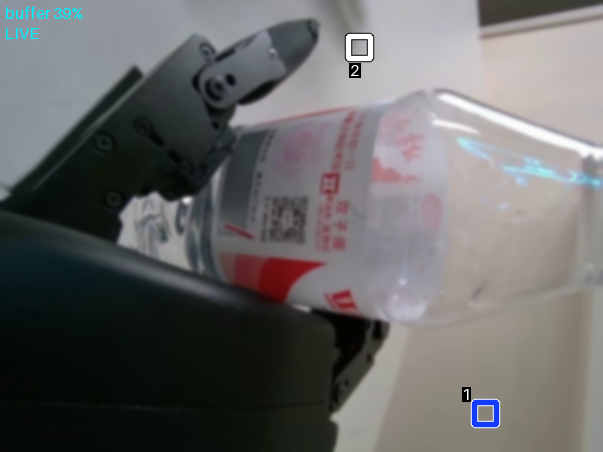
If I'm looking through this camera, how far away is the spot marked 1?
667 millimetres
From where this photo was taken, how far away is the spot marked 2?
395 millimetres
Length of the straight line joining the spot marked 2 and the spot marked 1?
654 millimetres
